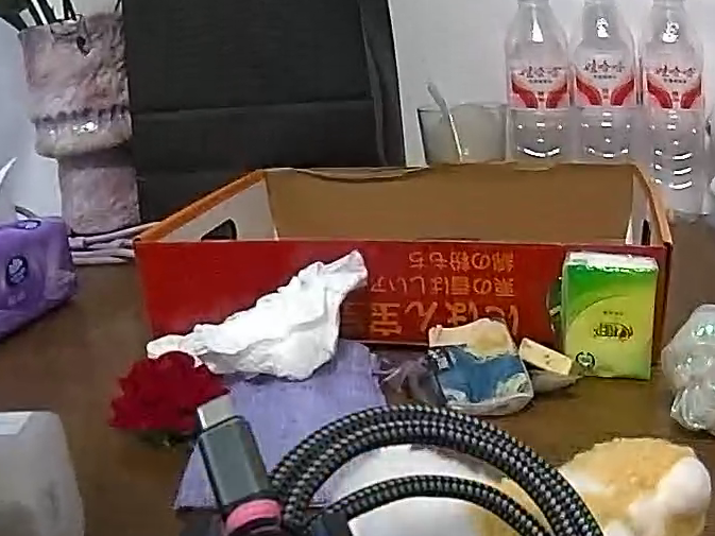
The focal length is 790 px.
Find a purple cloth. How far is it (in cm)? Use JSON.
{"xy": [327, 393], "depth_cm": 39.1}
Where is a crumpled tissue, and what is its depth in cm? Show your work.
Location: (274, 329)
Edge pixels: (254, 304), (291, 380)
Size in the image = sqrt((291 - 254)**2 + (380 - 304)**2) = 85 px
Actual size ~ 4.5 cm
Depth = focal length * actual size / size in the image = 790 * 4.5 / 85 = 41.8 cm
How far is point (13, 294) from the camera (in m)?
0.565
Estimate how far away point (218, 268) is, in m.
0.474
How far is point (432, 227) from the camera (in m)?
0.633
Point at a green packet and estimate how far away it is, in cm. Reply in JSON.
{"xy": [609, 318], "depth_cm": 37.7}
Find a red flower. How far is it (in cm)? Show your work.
Location: (163, 393)
Edge pixels: (135, 432), (194, 359)
Size in the image = sqrt((194 - 135)**2 + (432 - 359)**2) = 94 px
Actual size ~ 4.7 cm
Depth = focal length * actual size / size in the image = 790 * 4.7 / 94 = 39.5 cm
